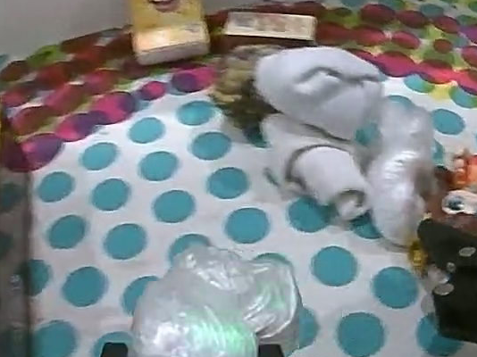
Prompt: If you cut the picture in two and binned the half with the box at (166, 24), which half, right or left, did you bin?
Response: left

Prompt: Moving the box at (166, 24) which way, left or right, would make it less off-centre in the picture?
Response: right

